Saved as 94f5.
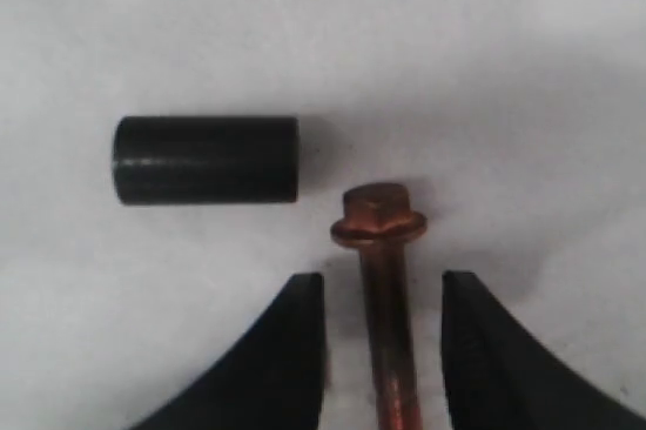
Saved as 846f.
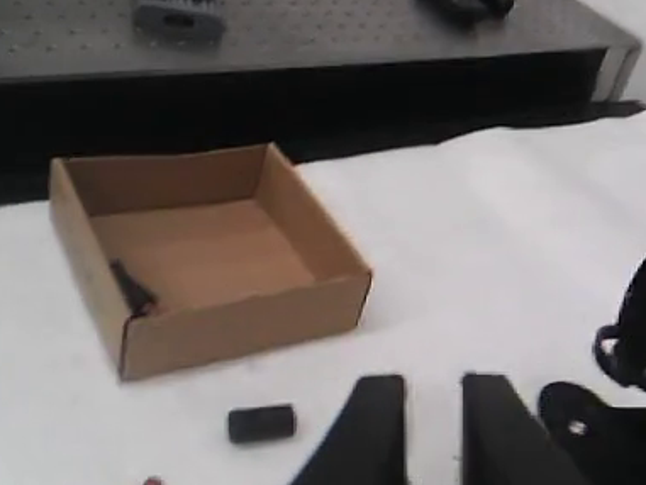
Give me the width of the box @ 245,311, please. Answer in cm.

About 15.8 cm.

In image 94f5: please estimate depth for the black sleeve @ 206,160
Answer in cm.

About 12.3 cm.

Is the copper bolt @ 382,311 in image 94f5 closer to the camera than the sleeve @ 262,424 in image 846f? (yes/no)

Yes.

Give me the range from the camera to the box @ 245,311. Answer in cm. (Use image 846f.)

About 46.9 cm.

